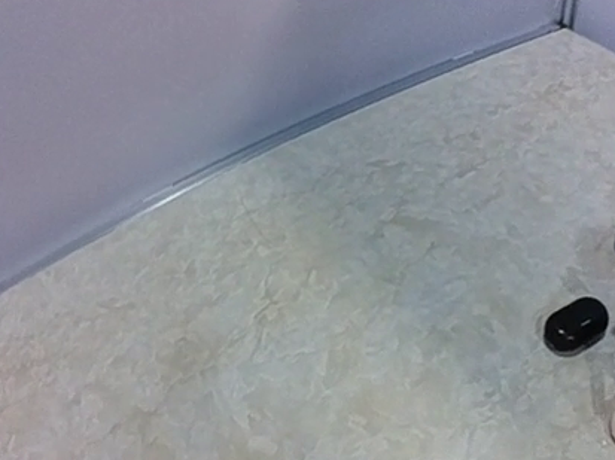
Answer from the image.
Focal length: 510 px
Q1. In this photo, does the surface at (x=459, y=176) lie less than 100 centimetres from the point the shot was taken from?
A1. yes

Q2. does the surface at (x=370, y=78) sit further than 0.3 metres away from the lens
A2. yes

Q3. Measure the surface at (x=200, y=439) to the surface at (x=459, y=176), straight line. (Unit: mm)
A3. 396

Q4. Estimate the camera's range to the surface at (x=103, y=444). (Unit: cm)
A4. 40.3

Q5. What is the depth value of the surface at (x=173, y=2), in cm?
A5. 50.4

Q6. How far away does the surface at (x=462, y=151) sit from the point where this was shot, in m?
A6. 0.594

